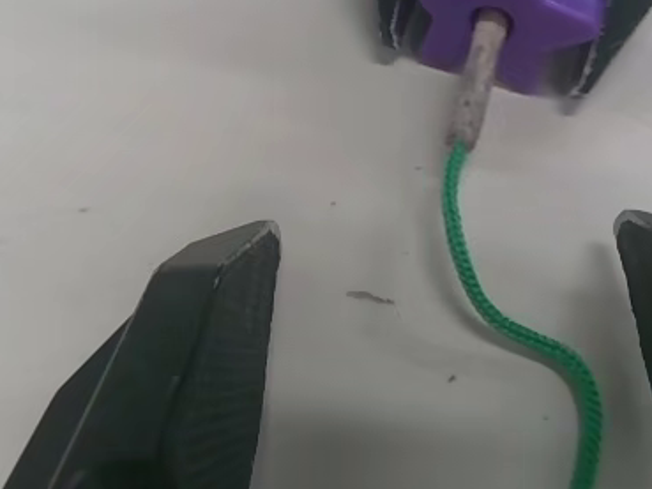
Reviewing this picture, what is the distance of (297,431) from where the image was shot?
0.094 metres

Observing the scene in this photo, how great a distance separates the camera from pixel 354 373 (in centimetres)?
9.8

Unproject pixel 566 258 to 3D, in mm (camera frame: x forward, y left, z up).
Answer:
(104, -36, -2)

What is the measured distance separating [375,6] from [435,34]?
19mm

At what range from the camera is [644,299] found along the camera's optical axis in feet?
0.267

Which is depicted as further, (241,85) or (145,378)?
(241,85)

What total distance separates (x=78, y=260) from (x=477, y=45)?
0.069 meters

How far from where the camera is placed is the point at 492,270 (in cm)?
10.3

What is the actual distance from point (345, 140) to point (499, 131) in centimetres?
2.6

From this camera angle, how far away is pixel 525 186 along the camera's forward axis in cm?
11.0

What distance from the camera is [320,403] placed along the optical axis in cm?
9.7

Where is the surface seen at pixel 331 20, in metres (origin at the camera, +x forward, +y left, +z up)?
(0.127, -0.001, 0.042)

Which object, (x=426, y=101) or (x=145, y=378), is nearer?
(x=145, y=378)

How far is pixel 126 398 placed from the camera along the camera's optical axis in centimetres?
6.4

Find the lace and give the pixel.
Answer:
(548,348)

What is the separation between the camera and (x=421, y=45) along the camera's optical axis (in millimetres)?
119

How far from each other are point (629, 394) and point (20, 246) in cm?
9.2
